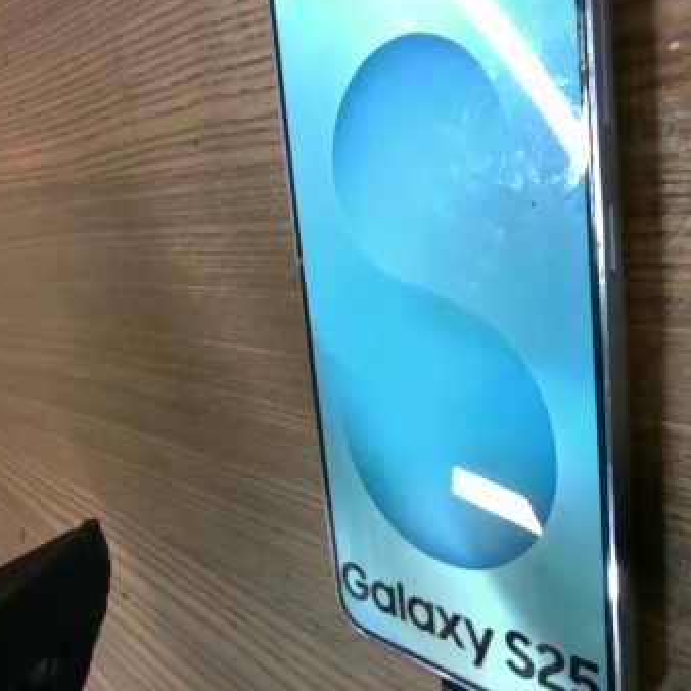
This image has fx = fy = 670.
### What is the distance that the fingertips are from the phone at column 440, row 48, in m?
0.079 m

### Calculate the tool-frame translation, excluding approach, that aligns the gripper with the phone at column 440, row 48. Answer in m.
right by 0.002 m / up by 0.067 m

